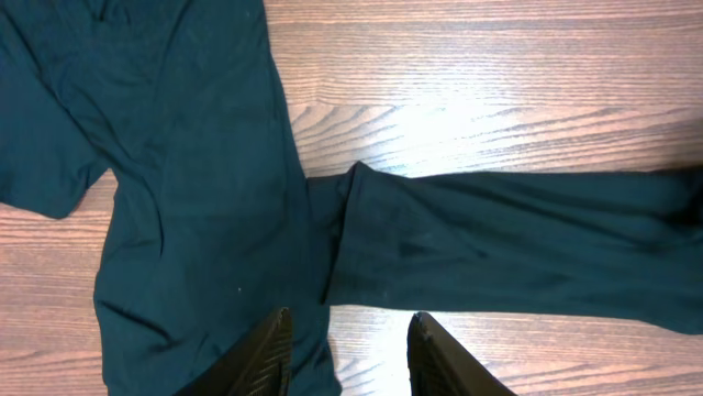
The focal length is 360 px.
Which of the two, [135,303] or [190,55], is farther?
[135,303]

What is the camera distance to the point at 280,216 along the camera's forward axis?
0.385 meters

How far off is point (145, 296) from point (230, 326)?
10.5cm

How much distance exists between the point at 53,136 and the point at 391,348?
442 millimetres

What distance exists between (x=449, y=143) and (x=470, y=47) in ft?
0.344

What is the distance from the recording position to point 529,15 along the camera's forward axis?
0.379 metres

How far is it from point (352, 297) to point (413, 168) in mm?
155

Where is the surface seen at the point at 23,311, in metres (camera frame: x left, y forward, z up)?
(0.384, 0.413, -0.132)

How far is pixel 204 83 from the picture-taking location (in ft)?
1.247

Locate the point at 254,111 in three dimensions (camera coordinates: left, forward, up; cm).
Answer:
(10.5, 38.1, 9.3)

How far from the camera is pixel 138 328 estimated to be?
1.312 feet

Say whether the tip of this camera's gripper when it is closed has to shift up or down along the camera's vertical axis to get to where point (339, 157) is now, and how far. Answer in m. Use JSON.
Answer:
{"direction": "up", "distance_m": 0.079}

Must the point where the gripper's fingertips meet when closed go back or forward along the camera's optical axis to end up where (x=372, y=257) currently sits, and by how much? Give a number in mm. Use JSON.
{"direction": "forward", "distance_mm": 287}

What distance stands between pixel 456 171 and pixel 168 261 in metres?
0.334

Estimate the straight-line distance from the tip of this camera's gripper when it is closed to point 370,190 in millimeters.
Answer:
290

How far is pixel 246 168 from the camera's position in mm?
382

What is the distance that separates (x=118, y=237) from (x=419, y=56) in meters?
0.389

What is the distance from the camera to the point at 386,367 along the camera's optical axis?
404 mm

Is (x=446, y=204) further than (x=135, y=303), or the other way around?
(x=135, y=303)

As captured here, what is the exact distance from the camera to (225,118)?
38.1 centimetres

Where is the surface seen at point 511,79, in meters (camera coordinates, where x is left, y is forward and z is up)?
(-0.171, 0.383, 0.128)

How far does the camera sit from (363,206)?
381 mm

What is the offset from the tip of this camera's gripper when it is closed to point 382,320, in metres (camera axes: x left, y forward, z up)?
(-0.035, 0.306, -0.103)

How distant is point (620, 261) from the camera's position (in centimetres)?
37.5
